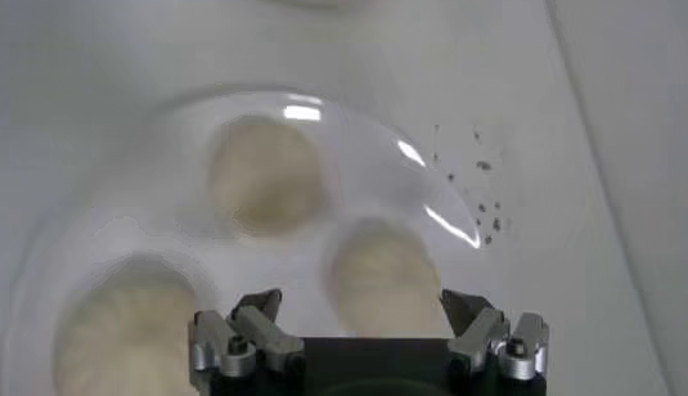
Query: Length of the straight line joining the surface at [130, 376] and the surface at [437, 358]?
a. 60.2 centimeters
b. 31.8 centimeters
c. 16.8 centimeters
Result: c
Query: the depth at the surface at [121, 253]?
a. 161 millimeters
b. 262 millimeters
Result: b
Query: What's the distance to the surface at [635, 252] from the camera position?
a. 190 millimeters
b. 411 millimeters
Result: b
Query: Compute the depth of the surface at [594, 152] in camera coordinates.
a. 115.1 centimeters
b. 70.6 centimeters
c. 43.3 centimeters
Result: c
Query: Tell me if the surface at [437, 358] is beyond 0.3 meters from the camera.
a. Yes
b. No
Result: b
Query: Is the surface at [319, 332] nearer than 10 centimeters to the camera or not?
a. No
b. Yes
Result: a
